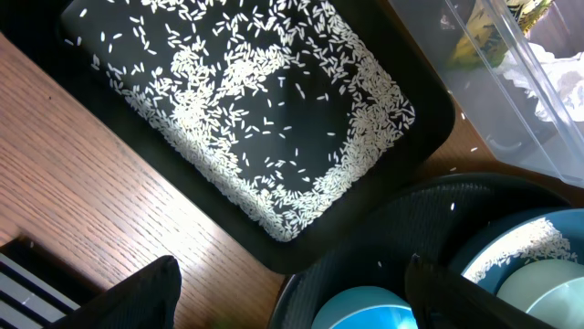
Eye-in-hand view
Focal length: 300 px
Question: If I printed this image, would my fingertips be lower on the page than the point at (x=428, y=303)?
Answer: No

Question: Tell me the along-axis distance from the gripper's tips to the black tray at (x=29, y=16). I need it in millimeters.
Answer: Approx. 147 mm

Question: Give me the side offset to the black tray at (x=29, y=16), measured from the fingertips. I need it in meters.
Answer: Left: 0.176 m

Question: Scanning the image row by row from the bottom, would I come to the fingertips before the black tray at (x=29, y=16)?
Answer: Yes

